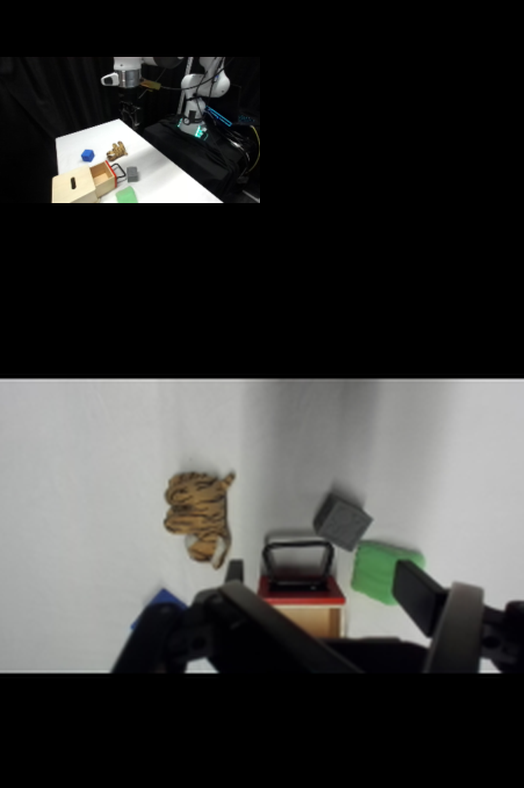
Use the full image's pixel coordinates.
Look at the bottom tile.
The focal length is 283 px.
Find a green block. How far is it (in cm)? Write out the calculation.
Pixel: (384, 571)
Opposite edges: (379, 599), (394, 545)
Apparent span = sqrt((394 - 379)^2 + (599 - 545)^2) = 56 px
Actual span ≈ 8.5 cm
Depth = focal length * actual span / apparent span = 283 * 8.5 / 56 = 43.0 cm
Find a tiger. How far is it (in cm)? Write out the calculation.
Pixel: (197, 513)
Opposite edges: (195, 561), (200, 474)
Apparent span = sqrt((200 - 195)^2 + (561 - 474)^2) = 87 px
Actual span ≈ 12.4 cm
Depth = focal length * actual span / apparent span = 283 * 12.4 / 87 = 40.3 cm
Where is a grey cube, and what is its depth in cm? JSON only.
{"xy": [342, 517], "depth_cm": 38.3}
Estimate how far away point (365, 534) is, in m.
0.439
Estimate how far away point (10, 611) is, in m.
0.500
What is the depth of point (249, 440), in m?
0.407
